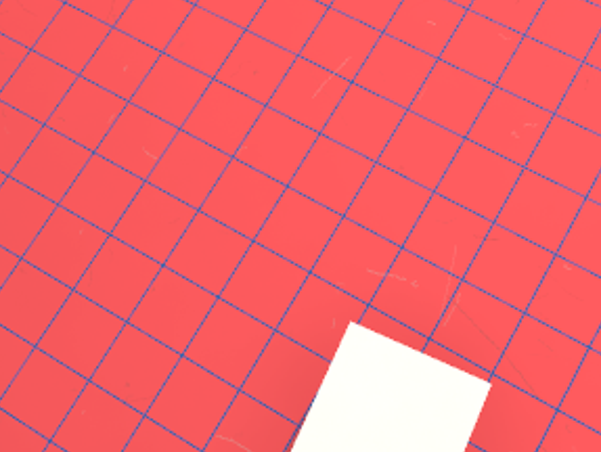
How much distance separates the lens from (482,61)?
38.6 centimetres

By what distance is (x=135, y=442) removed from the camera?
0.351 meters

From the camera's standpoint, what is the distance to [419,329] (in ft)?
1.160

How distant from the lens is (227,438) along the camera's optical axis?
34.8 centimetres

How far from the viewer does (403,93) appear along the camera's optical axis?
0.385 m

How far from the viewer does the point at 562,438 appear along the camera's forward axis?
33.6 centimetres

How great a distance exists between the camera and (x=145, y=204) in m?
0.382

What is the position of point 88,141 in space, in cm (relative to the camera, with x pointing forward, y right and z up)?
(39.3, -9.6, 3.8)

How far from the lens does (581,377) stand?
0.342 m

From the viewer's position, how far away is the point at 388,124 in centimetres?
38.2
